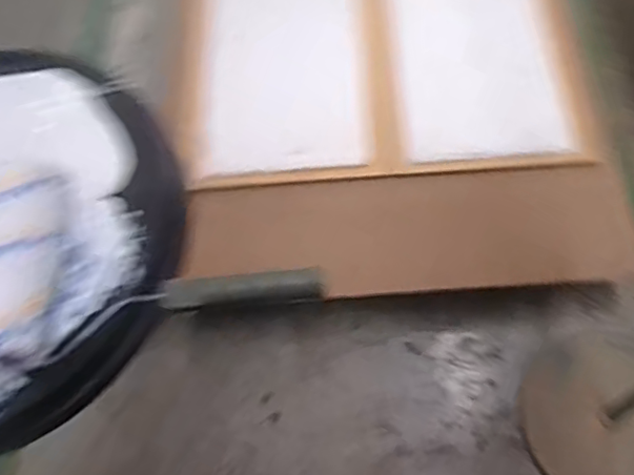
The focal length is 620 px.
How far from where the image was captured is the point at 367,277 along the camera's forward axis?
63.63 inches

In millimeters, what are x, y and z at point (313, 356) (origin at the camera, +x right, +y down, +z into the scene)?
(-6, 302, 1586)

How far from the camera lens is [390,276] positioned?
5.293 ft

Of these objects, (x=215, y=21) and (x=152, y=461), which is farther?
(x=215, y=21)

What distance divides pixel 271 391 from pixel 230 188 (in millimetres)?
512

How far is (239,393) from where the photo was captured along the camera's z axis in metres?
1.552

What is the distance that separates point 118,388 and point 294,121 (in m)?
1.655

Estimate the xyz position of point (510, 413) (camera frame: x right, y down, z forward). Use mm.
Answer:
(473, 432, 1482)

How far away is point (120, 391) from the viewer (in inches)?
60.44

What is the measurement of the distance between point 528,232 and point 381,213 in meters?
0.386

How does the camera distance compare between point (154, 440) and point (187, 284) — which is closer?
point (187, 284)

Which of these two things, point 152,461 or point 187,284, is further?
point 152,461

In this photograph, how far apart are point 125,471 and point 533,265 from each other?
108.7cm

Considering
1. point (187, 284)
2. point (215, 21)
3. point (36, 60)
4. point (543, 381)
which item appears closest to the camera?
point (187, 284)

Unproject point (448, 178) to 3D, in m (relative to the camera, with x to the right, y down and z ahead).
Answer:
(0.347, -0.157, 1.602)

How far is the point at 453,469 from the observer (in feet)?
4.717

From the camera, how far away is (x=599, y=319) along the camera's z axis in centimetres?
147.1

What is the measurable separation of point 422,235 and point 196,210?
0.576m

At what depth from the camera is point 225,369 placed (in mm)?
1572

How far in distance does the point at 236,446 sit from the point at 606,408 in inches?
34.61

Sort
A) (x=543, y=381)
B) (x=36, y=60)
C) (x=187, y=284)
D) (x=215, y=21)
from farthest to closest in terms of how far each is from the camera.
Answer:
(x=215, y=21) > (x=543, y=381) > (x=36, y=60) > (x=187, y=284)

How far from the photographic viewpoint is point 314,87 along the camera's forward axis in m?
2.874

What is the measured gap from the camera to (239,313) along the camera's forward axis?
1.608m
